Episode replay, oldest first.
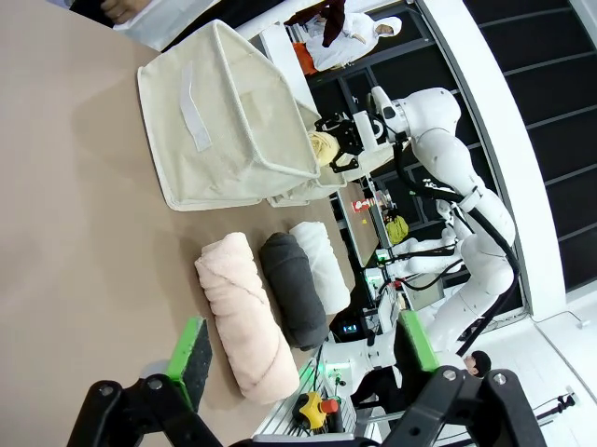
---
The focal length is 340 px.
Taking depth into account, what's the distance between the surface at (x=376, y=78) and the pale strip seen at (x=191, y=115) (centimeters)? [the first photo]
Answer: Approx. 462.4 cm
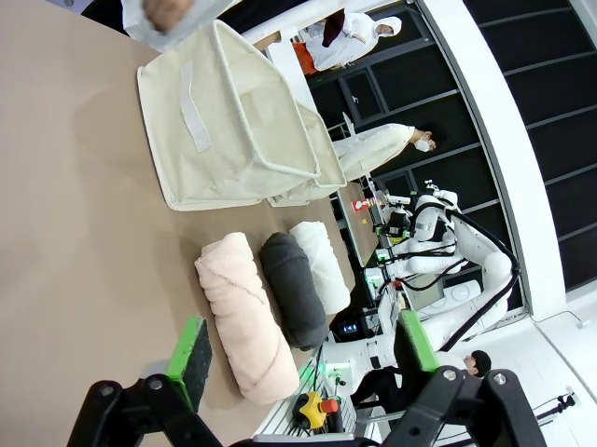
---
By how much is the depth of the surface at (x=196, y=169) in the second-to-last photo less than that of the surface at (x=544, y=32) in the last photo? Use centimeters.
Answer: 285.8 cm
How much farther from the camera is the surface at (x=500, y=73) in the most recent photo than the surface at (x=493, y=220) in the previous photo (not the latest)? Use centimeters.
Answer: 294.4 cm
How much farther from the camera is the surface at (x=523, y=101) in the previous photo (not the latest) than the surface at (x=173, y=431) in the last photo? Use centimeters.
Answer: 346.6 cm
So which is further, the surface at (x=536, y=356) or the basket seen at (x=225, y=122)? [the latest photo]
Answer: The surface at (x=536, y=356)
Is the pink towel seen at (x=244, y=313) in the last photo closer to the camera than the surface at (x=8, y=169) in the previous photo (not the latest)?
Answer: No
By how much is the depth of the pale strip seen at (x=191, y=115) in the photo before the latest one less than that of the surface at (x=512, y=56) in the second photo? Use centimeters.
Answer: 312.1 cm
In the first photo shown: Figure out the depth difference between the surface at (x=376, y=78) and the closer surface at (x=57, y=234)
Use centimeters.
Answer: Approx. 412.4 cm
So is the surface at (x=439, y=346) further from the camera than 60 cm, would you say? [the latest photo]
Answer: Yes
